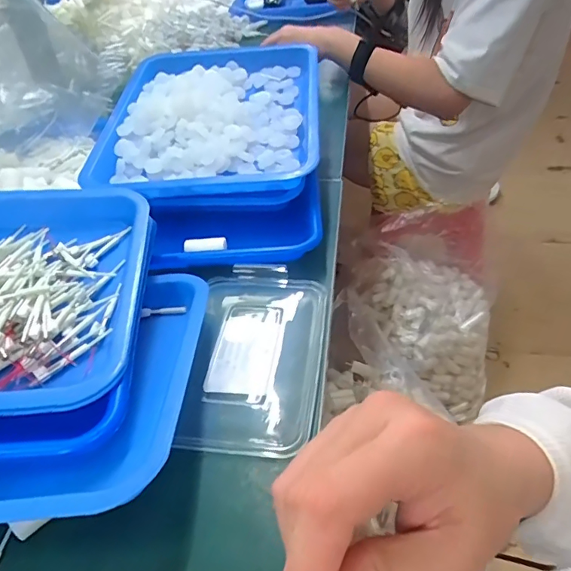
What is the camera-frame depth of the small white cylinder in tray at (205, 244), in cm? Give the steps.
Edge pixels: (183, 246), (226, 243)
Real size parallel to the image plane ≈ 4.4 cm
Apparent size = sqrt((226 - 183)^2 + (246 - 243)^2) = 43 px
Focal length ≈ 460 px
Depth = focal length * real size / apparent size = 460 * 4.4 / 43 = 47.1 cm
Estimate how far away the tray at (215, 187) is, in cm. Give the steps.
Edge pixels: (86, 160), (319, 160)
Real size parallel to the image plane ≈ 29.8 cm
Apparent size = 319 - 86 = 233 px
Depth = focal length * real size / apparent size = 460 * 29.8 / 233 = 58.8 cm
